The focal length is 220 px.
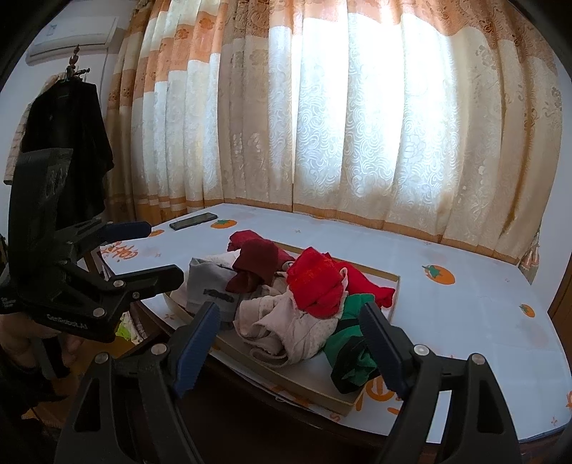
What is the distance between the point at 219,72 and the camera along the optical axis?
2.151 ft

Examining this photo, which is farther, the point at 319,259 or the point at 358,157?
the point at 358,157

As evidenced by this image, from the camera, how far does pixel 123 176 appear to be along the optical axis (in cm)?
123.9

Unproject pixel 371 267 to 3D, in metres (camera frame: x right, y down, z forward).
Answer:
(0.176, 0.045, 0.446)

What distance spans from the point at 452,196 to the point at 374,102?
1.179 feet

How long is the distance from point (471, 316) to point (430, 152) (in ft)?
1.517

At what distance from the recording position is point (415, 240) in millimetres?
577

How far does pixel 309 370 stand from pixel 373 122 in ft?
2.102

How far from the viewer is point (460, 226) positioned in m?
0.525

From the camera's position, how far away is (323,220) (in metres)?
0.697

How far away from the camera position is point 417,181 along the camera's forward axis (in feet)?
1.818

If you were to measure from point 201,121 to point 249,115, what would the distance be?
0.879 ft

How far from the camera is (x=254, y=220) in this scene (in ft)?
2.284

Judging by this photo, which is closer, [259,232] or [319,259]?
[319,259]

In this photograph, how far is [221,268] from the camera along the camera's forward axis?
264 millimetres

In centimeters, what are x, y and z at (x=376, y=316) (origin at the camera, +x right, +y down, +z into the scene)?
(4.4, 3.5, 10.1)

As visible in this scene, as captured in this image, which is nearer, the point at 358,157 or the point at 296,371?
the point at 296,371
